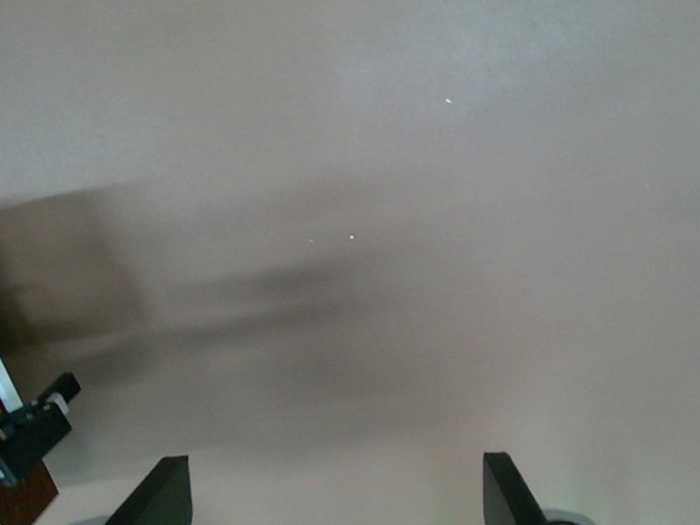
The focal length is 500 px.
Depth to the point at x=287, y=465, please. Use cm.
65.1

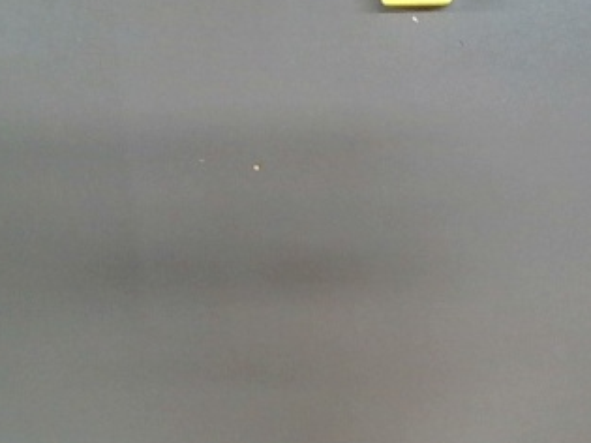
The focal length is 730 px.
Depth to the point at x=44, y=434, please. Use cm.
71.0

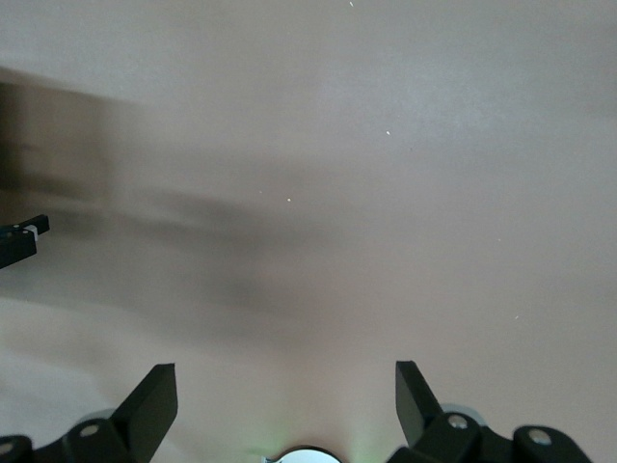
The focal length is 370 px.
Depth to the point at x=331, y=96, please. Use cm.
51.9

